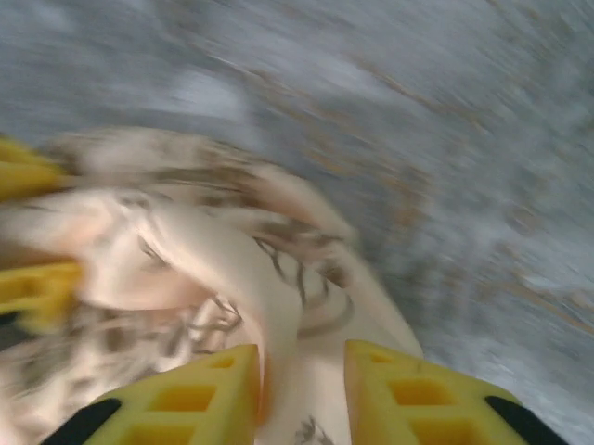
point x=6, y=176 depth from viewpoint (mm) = 188
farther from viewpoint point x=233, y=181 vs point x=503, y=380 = point x=233, y=181
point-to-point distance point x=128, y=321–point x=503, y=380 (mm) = 171
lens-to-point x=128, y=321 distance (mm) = 168
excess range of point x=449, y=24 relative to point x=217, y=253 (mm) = 46
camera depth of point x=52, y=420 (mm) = 177
